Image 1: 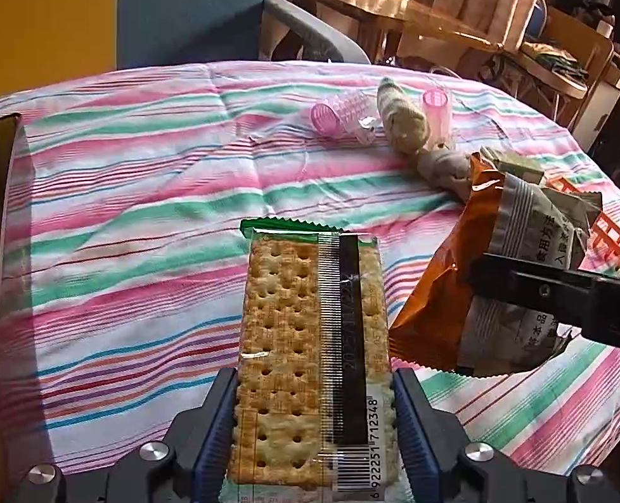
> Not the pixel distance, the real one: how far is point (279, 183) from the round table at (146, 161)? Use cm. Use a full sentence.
Point (279, 183) and the round table at (146, 161) are 11.1 cm apart.
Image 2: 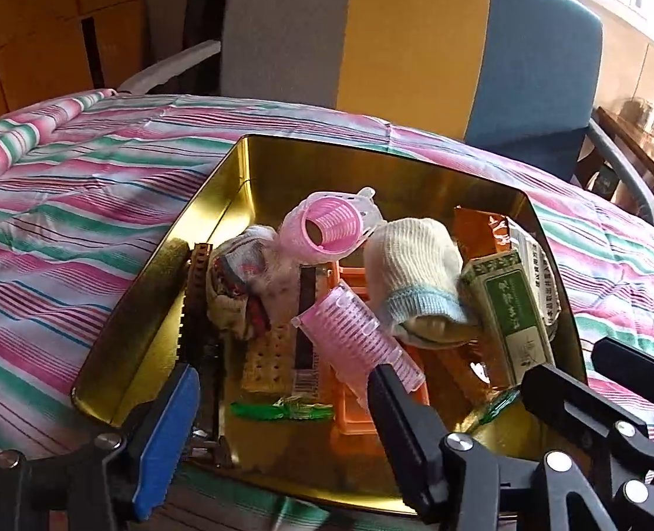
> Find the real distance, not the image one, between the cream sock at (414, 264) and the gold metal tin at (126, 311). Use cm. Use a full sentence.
The distance from the cream sock at (414, 264) to the gold metal tin at (126, 311) is 15.8 cm.
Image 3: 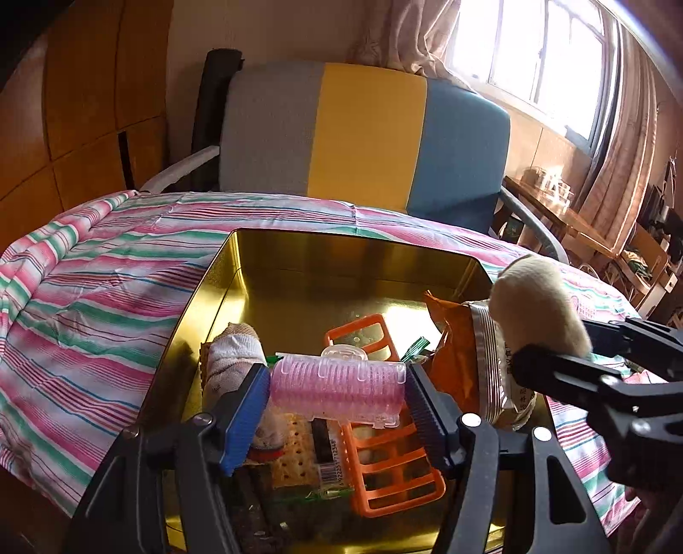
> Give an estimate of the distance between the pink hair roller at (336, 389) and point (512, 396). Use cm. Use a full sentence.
The distance of the pink hair roller at (336, 389) from point (512, 396) is about 10.7 cm.
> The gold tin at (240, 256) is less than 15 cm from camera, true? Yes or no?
No
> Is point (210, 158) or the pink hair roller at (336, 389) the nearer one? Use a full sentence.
Of point (210, 158) and the pink hair roller at (336, 389), the camera is closer to the pink hair roller at (336, 389).
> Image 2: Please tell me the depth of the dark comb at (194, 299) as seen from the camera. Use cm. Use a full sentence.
The z-distance from the camera to the dark comb at (194, 299) is 21.3 cm.
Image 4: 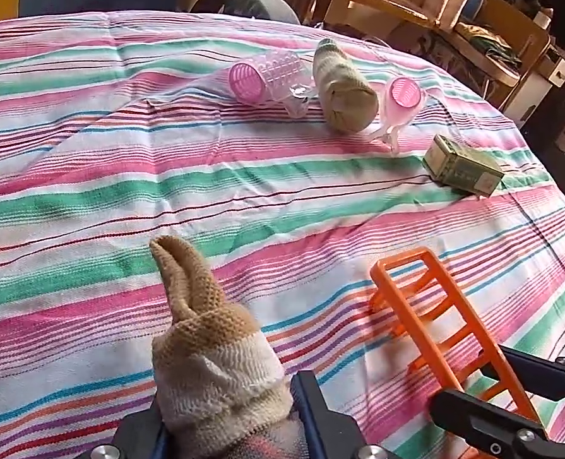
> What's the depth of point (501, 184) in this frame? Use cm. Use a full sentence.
Judging by eye, point (501, 184) is 37.7 cm from the camera.
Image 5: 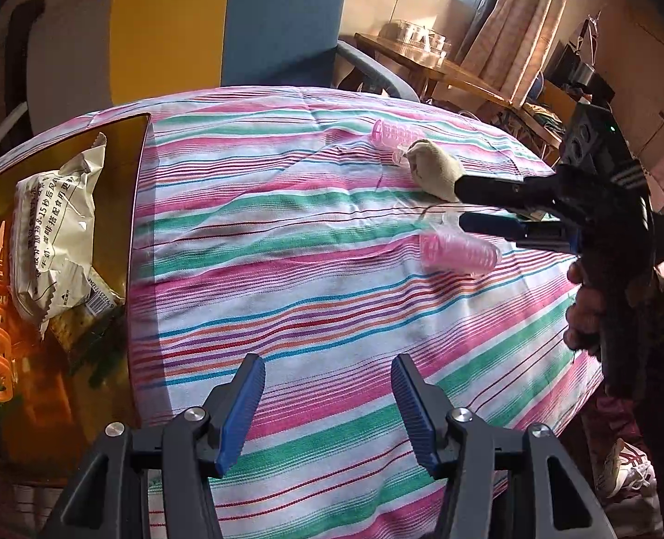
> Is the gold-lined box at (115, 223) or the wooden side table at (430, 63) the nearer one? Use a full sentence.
Measured from the camera, the closer of the gold-lined box at (115, 223) and the wooden side table at (430, 63) is the gold-lined box.
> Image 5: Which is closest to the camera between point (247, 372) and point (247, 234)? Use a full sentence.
Between point (247, 372) and point (247, 234), the one more in the foreground is point (247, 372).
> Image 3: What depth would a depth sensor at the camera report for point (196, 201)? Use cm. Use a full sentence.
Seen from the camera, point (196, 201) lies at a depth of 41.5 cm.
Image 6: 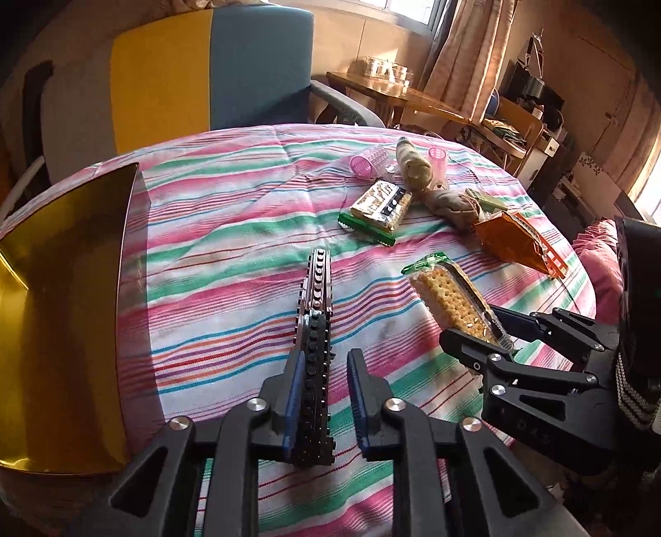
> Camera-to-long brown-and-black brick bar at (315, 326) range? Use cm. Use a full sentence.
In this image, the depth of the long brown-and-black brick bar at (315, 326) is roughly 15.2 cm.
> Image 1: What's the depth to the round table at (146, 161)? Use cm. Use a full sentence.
The camera sees the round table at (146, 161) at a depth of 29.2 cm.
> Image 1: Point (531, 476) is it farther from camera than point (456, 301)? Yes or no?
No
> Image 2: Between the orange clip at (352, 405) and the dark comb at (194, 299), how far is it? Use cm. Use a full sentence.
A string stretched from the dark comb at (194, 299) to the orange clip at (352, 405) would measure 11.5 cm.
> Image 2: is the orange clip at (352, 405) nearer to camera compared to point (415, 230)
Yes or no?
Yes
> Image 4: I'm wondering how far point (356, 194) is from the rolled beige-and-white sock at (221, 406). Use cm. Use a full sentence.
Going straight from the rolled beige-and-white sock at (221, 406) to point (356, 194) covers 19.6 cm.
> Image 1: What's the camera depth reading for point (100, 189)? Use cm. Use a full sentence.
Measured from the camera, point (100, 189) is 25.9 cm away.
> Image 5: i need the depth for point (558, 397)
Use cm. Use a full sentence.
Relative to the camera, point (558, 397) sits at a depth of 17.3 cm.
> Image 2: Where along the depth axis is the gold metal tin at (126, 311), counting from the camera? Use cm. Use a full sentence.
Relative to the camera, the gold metal tin at (126, 311) sits at a depth of 17.8 cm.
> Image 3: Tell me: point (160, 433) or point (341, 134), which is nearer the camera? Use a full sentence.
Comparing point (160, 433) and point (341, 134), the smaller distance from the camera belongs to point (160, 433).
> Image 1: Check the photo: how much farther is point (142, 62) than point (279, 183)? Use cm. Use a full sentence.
Along the optical axis, point (142, 62) is offset behind point (279, 183) by 51.8 cm.
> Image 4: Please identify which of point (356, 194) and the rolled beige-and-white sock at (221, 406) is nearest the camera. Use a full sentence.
Of point (356, 194) and the rolled beige-and-white sock at (221, 406), the camera is closer to the rolled beige-and-white sock at (221, 406).
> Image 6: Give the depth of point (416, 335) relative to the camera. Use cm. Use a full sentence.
The camera is separated from point (416, 335) by 18.5 cm.
